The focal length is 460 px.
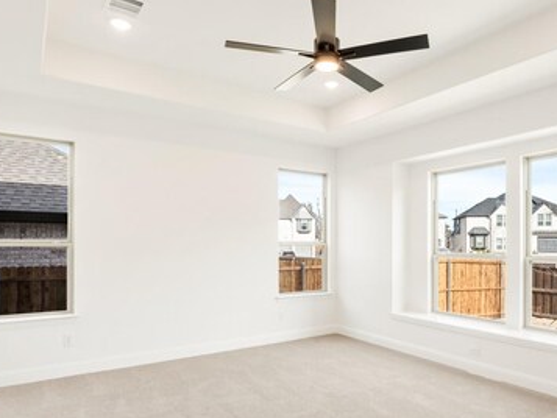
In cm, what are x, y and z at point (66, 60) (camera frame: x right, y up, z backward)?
(-179, 125, -424)

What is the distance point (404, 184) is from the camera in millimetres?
5734

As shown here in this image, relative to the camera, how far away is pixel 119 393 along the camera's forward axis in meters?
4.07

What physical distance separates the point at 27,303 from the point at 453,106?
15.5ft

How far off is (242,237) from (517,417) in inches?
143

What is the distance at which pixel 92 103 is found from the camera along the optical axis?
4872mm

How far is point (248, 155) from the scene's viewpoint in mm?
5884

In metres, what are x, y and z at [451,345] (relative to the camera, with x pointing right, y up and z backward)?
(1.87, -1.47, -4.63)

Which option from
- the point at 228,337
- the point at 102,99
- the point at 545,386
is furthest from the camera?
the point at 228,337

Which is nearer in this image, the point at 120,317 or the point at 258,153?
the point at 120,317

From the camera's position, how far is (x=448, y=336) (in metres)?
4.69

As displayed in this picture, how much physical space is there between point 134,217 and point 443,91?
341 cm

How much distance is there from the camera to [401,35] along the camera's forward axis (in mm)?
3754

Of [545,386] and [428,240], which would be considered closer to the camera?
[545,386]

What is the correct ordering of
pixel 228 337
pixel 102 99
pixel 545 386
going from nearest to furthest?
pixel 545 386, pixel 102 99, pixel 228 337

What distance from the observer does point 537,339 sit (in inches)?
152

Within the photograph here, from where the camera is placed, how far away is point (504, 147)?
4481 millimetres

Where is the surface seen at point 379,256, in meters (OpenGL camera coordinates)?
(1.33, -0.63, -5.78)

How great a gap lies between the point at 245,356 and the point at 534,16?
4327mm

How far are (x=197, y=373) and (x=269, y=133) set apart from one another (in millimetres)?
2969

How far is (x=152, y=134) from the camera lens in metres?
5.27

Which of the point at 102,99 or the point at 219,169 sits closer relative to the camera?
the point at 102,99

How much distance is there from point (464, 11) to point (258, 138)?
3.10 meters
